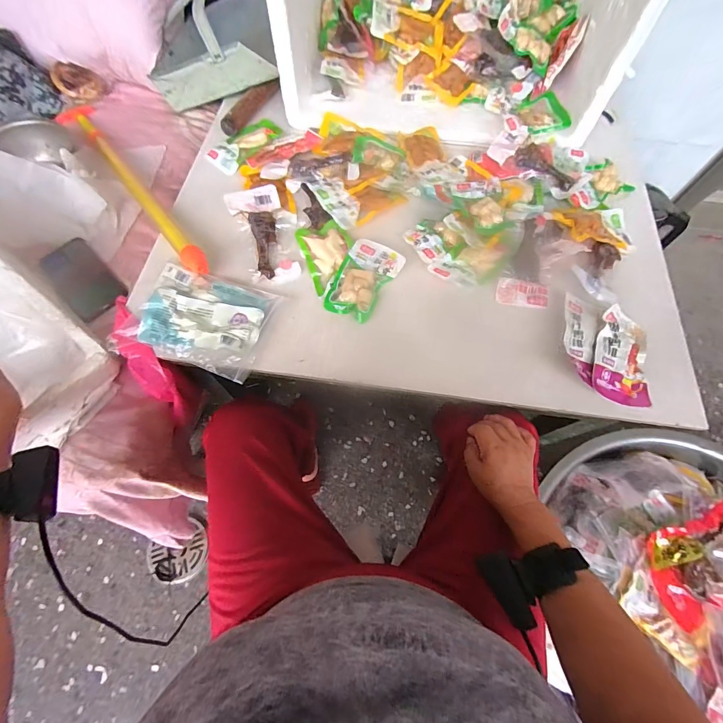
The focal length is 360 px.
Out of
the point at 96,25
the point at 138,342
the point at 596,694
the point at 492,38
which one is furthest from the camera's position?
the point at 96,25

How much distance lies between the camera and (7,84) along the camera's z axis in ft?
2.310

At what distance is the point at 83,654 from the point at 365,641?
33.89 inches

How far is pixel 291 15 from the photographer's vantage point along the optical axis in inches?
21.21

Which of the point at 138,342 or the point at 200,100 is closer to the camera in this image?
the point at 138,342

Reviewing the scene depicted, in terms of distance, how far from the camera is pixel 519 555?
37.8cm

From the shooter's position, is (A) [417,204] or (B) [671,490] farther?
(B) [671,490]

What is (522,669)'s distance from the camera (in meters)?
0.222

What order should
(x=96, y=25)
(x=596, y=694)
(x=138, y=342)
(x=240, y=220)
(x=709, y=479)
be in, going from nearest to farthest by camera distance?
(x=596, y=694), (x=138, y=342), (x=240, y=220), (x=96, y=25), (x=709, y=479)

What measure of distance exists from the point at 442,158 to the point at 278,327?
414 mm

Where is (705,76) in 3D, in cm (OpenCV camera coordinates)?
(78.0, -64.6, 81.3)

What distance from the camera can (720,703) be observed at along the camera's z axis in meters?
0.558

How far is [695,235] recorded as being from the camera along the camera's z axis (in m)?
1.123

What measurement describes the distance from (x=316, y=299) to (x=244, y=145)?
0.352m

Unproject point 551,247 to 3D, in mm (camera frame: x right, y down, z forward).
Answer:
(290, -173, 546)

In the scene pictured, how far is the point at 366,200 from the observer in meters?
0.586

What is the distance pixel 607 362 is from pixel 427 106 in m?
0.552

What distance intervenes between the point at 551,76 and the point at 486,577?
80.7cm

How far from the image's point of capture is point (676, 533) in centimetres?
65.2

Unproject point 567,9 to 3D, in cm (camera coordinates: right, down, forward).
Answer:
(37.9, -64.7, 65.9)

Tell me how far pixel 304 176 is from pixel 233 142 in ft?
0.556

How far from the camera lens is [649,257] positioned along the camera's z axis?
0.558m

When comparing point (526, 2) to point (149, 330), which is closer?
point (149, 330)
